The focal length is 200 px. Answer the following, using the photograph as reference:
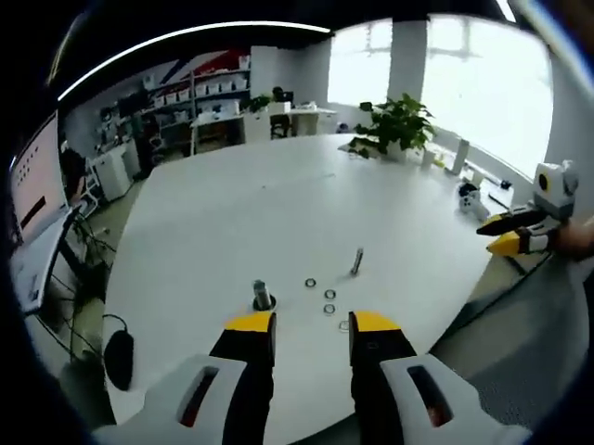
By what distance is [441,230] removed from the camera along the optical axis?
0.462 m

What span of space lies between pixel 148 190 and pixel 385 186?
935mm

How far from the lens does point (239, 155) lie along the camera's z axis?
0.874m

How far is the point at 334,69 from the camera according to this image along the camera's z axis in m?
3.102

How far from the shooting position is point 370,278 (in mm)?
340

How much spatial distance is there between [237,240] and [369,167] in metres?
0.639

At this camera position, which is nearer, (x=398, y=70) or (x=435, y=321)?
(x=435, y=321)

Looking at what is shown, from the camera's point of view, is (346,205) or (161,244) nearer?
(161,244)

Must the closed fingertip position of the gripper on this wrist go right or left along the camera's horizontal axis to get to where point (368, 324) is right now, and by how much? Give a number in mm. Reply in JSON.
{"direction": "right", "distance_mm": 32}

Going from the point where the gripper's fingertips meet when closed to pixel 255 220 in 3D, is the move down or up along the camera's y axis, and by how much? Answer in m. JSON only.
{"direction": "up", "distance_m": 0.065}

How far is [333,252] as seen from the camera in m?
0.389

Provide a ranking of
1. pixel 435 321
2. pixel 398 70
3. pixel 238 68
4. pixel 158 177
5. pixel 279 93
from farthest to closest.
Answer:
pixel 238 68
pixel 279 93
pixel 398 70
pixel 158 177
pixel 435 321

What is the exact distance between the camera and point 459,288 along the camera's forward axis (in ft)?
1.010

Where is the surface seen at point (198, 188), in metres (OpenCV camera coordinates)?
(-0.387, -0.130, 0.596)

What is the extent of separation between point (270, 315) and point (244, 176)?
650 mm

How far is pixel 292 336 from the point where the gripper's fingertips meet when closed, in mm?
169

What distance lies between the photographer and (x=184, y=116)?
3.514 metres

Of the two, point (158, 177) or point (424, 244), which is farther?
point (158, 177)

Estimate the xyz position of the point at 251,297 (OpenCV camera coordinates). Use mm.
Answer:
(-97, 118, 301)

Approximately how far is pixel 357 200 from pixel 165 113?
17.288 ft

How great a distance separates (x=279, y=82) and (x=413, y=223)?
5.321 metres

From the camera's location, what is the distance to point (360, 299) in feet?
0.997

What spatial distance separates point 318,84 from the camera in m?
3.663

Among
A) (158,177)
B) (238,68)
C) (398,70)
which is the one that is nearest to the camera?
(158,177)

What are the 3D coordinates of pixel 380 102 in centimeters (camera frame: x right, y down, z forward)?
(115.9, -203.5, 261.5)

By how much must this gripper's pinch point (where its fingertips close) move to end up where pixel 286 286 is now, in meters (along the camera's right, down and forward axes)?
(-0.037, 0.053, 0.197)

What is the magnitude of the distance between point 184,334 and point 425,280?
44.5 centimetres
